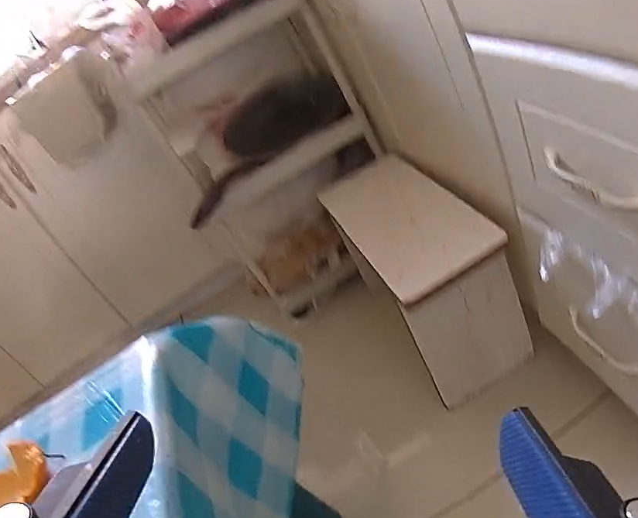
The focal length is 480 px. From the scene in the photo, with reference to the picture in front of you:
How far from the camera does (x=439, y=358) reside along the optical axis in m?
0.664

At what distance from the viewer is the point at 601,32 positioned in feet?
0.837

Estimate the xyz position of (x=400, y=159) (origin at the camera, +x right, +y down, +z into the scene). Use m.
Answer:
(0.149, -0.183, 0.855)

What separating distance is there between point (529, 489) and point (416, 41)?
1.835 feet

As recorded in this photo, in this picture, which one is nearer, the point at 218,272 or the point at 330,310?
the point at 330,310

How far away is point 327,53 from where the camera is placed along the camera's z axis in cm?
82.6

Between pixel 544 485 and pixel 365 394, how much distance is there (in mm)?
757

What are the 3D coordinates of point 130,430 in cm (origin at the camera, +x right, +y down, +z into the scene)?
(-4.3, 3.9, 9.8)

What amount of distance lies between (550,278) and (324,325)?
1.775 ft

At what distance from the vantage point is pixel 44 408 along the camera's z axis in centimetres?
44.9

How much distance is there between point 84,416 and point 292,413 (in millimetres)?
281

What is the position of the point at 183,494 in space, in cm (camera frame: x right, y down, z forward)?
(-10.1, 17.3, 31.2)

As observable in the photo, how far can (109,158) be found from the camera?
3.251ft

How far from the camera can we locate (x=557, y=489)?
77mm

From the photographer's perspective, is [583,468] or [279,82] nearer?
[583,468]

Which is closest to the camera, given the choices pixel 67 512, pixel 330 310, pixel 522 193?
pixel 67 512

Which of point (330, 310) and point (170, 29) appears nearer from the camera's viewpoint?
point (170, 29)

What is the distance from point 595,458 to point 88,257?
113.3 centimetres

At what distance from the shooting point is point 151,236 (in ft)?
3.655

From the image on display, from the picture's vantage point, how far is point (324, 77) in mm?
954

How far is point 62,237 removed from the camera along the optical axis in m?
1.036

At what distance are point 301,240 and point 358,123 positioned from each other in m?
0.268

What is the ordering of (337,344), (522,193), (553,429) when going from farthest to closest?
(337,344) > (553,429) > (522,193)
